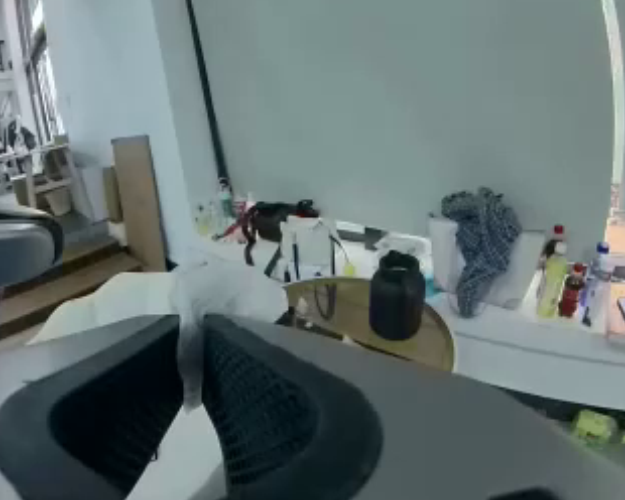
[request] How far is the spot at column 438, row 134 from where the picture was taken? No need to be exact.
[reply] Around 101 cm.
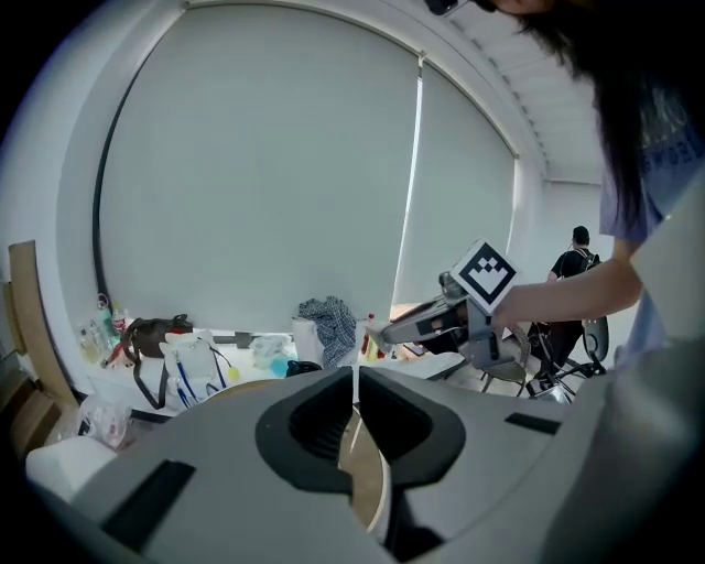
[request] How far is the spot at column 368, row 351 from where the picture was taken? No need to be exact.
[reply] Around 86 cm.
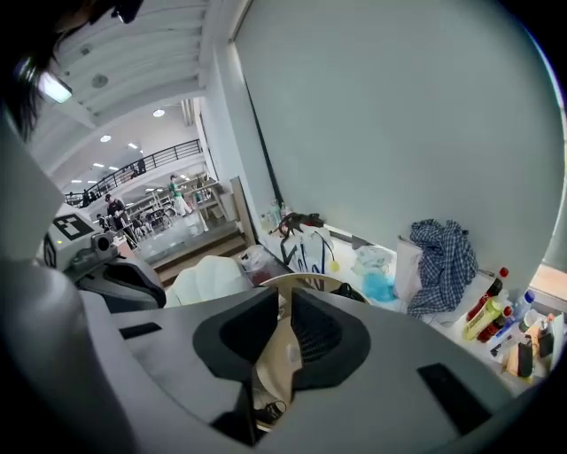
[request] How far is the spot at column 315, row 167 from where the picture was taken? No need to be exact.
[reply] Around 75 cm.
